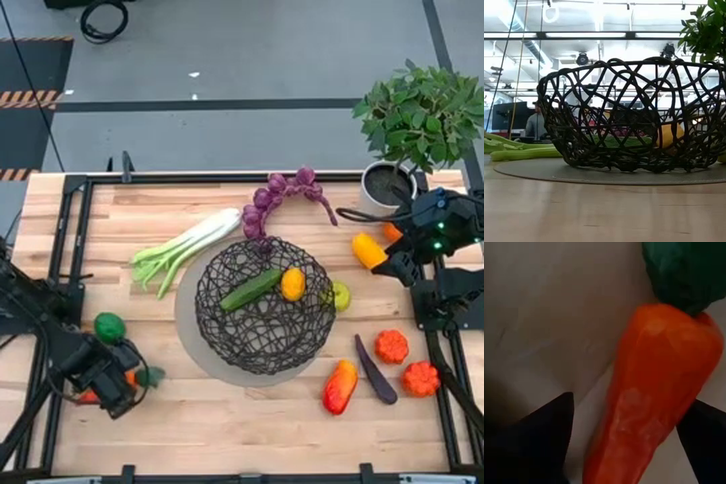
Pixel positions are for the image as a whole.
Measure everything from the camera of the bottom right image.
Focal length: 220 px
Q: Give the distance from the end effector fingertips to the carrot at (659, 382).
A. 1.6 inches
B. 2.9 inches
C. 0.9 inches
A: A
